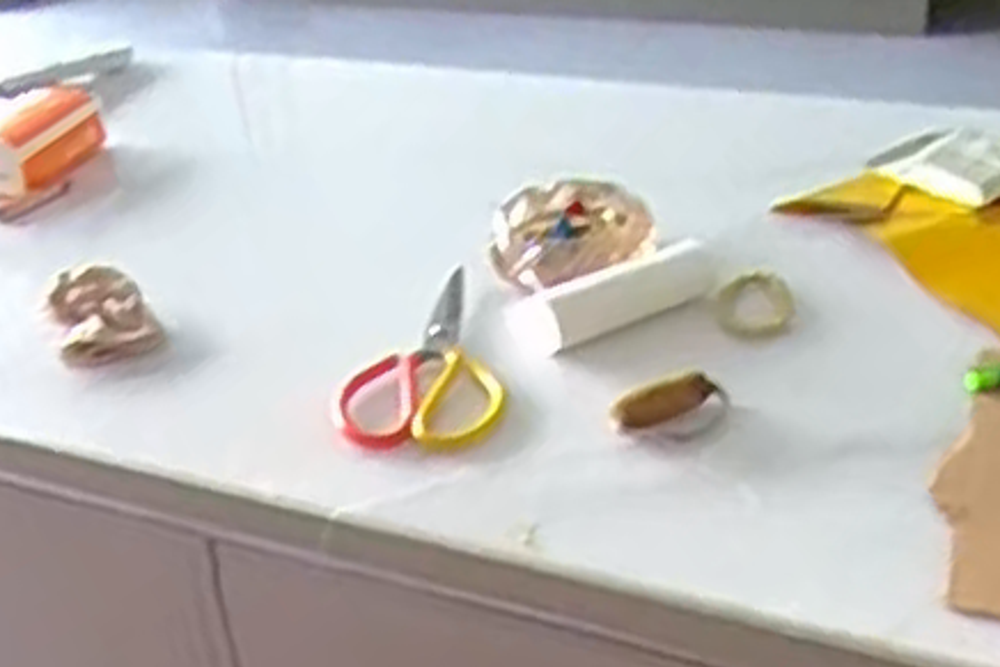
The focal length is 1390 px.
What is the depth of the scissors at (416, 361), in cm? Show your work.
Edge pixels: (464, 278), (332, 416)
Physical span parallel to the image plane ~ 13.0 cm
Span in pixels = sqrt((464 - 332)**2 + (416 - 278)**2) = 191 px
Distance = focal length * physical span / span in pixels = 1390 * 13.0 / 191 = 94.6 cm
